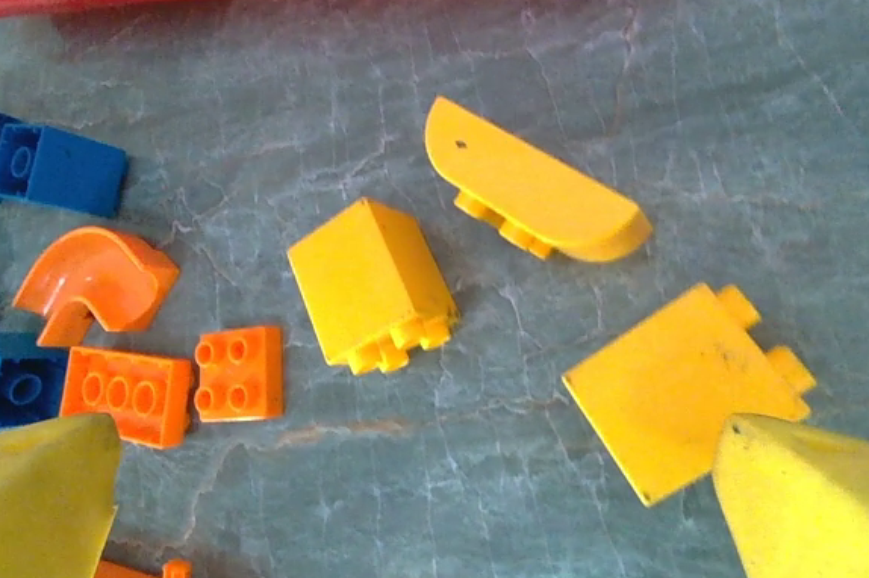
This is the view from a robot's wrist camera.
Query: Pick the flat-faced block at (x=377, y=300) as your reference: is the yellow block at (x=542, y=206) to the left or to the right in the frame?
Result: right
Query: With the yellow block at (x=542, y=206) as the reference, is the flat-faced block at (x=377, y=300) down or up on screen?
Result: down
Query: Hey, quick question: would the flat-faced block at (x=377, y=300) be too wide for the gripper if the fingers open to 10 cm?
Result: no
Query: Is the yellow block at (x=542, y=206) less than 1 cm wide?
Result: no
